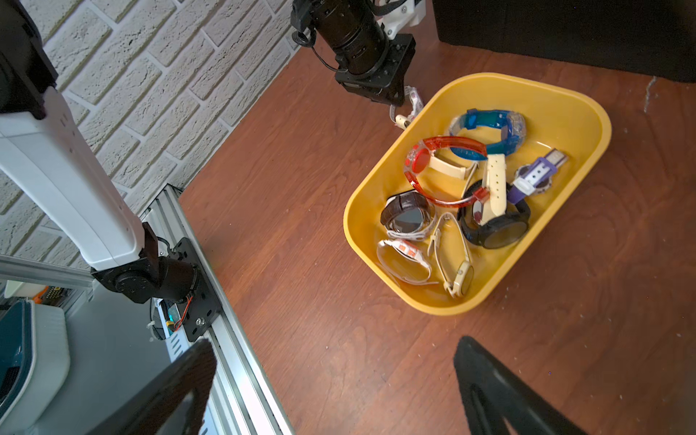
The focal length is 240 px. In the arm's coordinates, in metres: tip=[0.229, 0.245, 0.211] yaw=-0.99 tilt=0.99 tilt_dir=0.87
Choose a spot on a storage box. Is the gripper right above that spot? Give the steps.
Storage box: pixel (525, 85)
Going straight down, the gripper lands at: (416, 349)
Error right in the image ≈ 0.151 m
Error up in the image ≈ 0.230 m
Image right, in the arm's axes = (cos(yaw), sin(yaw)) = (cos(-0.99), sin(-0.99)) = (0.549, -0.836)
Image up, in the arm's axes = (-sin(yaw), cos(yaw)) = (0.836, 0.549)
Move = error right × image right + error up × image up = 0.151 × (0.549, -0.836) + 0.230 × (0.836, 0.549) = (0.275, 0.000) m
Goal = tip + move = (0.229, 0.245) + (0.275, 0.000) = (0.504, 0.245) m
Length of the move = √(0.275² + 0.000²) = 0.275 m
Lined up (within 0.02 m)? 0.275 ≥ 0.02, so no
